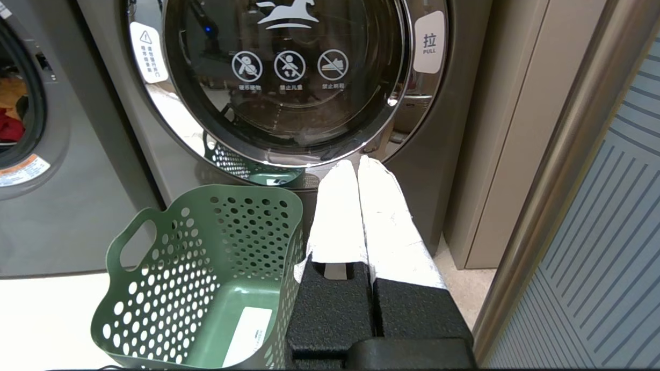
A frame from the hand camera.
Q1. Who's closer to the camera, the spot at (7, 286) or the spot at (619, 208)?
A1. spot at (619, 208)

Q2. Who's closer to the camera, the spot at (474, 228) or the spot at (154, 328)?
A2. spot at (154, 328)

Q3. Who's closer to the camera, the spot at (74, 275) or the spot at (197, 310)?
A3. spot at (197, 310)

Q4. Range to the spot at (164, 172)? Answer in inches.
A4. 29.7

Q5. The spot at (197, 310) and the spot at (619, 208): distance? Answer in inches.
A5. 30.9

